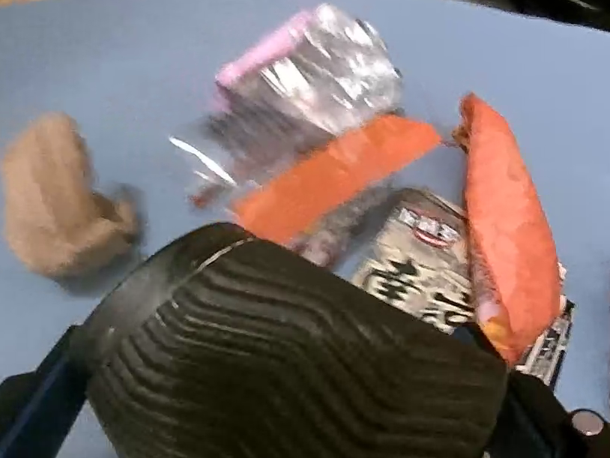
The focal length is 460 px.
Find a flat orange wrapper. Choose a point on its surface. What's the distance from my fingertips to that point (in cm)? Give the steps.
Where the fingertips would meet: pixel (268, 316), depth ≈ 13.1 cm
Flat orange wrapper: pixel (336, 176), depth ≈ 14.7 cm
Ahead = object depth - fingertip depth = 14.7 - 13.1 = 1.6 cm
Right of the fingertips ≈ 2.2 cm
Down from the fingertips ≈ -4.1 cm
Straight-line distance = sqrt(ahead^2 + right^2 + down^2) = sqrt(1.6^2 + 2.2^2 + (-4.1)^2) = 4.9 cm
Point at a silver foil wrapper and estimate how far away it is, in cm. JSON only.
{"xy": [314, 71], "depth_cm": 18.0}
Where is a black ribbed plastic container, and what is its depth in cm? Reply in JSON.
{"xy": [291, 453], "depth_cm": 7.1}
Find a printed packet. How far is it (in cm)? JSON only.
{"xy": [419, 258], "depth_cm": 17.4}
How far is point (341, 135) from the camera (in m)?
0.15
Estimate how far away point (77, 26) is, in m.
0.30
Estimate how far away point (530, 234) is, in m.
0.17
